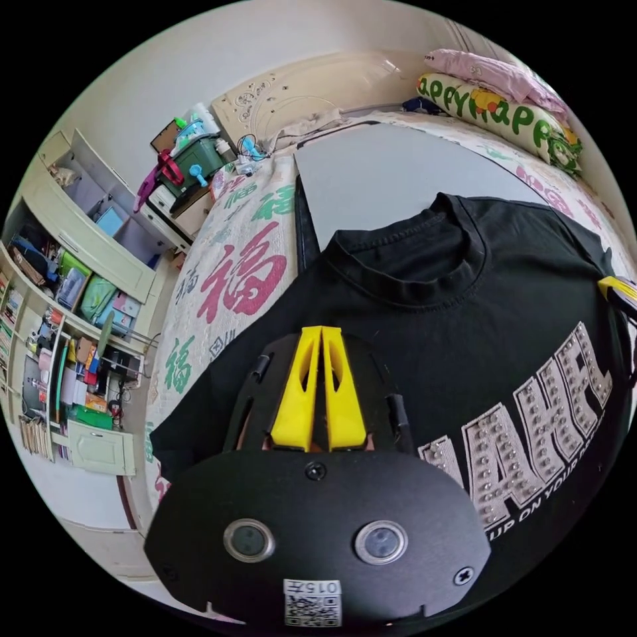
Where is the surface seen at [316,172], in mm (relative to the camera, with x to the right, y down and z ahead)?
(-14, -397, 392)

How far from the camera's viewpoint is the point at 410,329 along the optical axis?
159mm

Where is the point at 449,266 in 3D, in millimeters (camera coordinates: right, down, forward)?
(135, -61, 163)

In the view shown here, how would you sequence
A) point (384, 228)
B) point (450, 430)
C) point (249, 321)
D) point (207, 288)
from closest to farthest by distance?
point (450, 430), point (384, 228), point (249, 321), point (207, 288)

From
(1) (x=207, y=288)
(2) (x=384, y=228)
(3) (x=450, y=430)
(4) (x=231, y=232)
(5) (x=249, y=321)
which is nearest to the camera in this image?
(3) (x=450, y=430)

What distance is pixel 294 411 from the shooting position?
0.227 feet

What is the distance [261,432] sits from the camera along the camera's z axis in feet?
0.198

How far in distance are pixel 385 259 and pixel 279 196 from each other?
0.395m

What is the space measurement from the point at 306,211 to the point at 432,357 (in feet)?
1.080

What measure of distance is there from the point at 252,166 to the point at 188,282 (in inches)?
32.17

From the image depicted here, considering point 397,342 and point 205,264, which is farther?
point 205,264

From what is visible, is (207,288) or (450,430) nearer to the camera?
(450,430)

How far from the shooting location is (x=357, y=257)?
20.3 cm

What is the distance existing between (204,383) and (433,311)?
30.2cm

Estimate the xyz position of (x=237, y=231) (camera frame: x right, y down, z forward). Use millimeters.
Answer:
(-219, -241, 419)

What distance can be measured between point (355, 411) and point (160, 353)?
485mm

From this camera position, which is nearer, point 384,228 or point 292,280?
point 384,228

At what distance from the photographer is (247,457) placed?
0.048m

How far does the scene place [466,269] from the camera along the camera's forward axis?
0.154m

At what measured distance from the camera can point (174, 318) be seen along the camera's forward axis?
0.371m

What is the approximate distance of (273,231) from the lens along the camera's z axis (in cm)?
34.7

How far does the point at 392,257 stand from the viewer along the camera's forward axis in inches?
7.44

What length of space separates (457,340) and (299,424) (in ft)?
0.496
